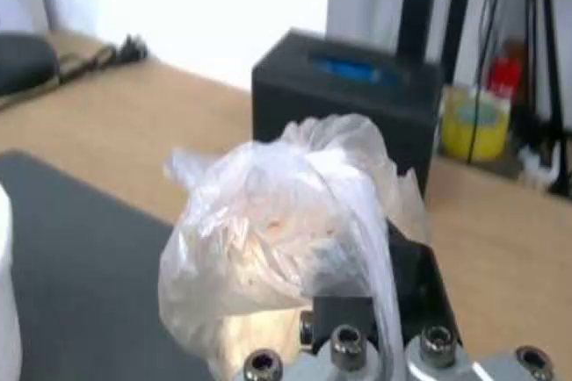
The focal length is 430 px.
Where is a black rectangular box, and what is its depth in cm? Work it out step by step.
Pixel: (310, 76)
Edge pixels: (252, 86), (436, 130)
Apparent size = √((436 − 252)² + (130 − 86)²) = 189 px
Actual size ≈ 19.6 cm
Distance = focal length × actual size ÷ apparent size = 430 × 19.6 ÷ 189 = 44.6 cm
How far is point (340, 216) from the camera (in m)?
0.120
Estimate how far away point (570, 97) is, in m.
2.450
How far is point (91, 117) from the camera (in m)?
0.568
